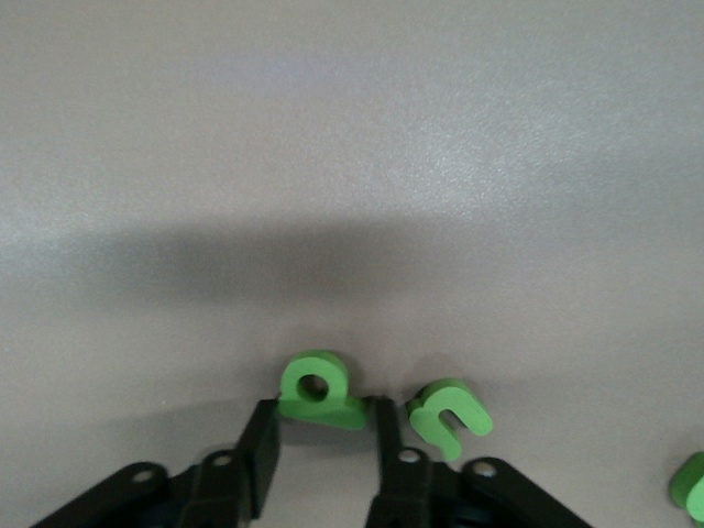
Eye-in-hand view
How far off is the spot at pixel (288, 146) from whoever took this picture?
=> 146 millimeters
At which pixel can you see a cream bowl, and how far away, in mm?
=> Not in frame
